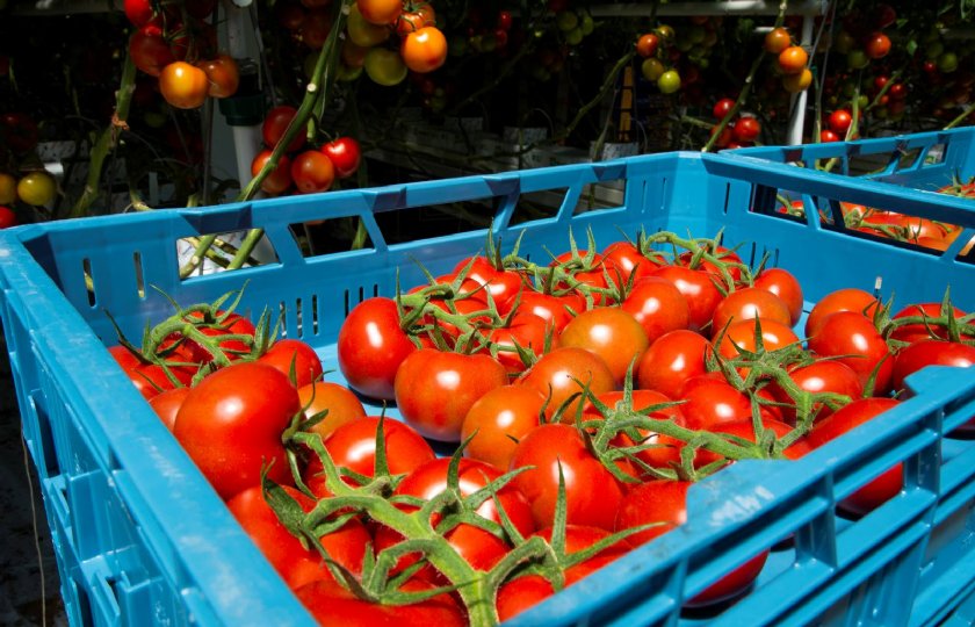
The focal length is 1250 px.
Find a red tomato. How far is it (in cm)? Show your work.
Pixel: (671, 518)
Opposite edges: (630, 490), (744, 590)
Size in pixels = √((744 - 630)² + (590 - 490)²) = 152 px
Real size ≈ 7.2 cm
Depth = focal length · real size / size in pixels = 1250 · 7.2 / 152 = 59.2 cm
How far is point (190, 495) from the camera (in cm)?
45.4
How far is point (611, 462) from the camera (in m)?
0.634
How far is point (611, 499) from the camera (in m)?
0.626
